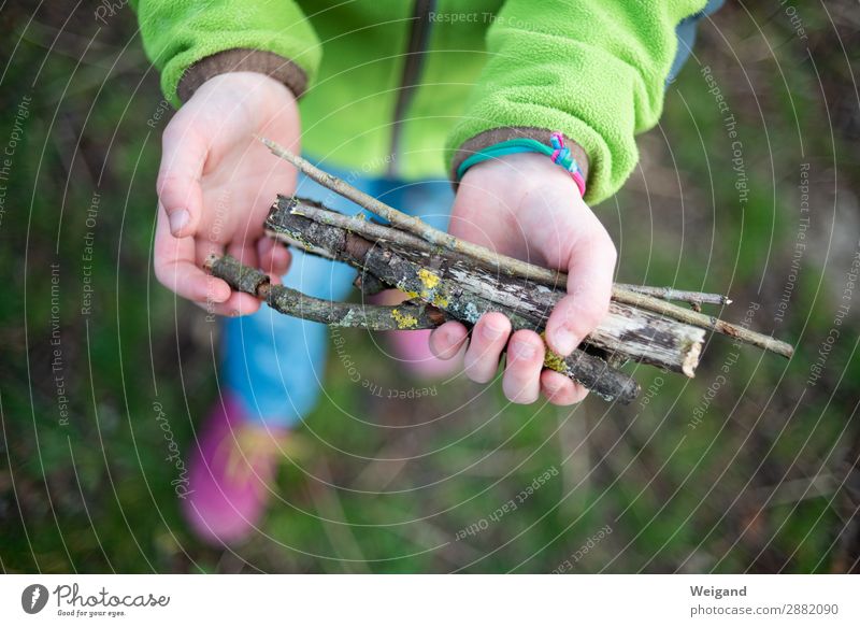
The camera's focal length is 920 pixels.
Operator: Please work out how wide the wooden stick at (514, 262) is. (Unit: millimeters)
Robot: 6 millimeters
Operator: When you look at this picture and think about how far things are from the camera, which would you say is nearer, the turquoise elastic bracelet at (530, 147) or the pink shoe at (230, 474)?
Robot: The turquoise elastic bracelet
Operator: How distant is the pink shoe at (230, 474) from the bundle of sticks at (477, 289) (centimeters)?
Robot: 29.8 centimeters
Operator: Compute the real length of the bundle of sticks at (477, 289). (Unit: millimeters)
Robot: 277 millimeters
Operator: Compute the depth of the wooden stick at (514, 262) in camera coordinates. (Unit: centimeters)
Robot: 43.2 centimeters
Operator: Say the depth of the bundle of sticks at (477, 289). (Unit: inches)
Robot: 16.9 inches
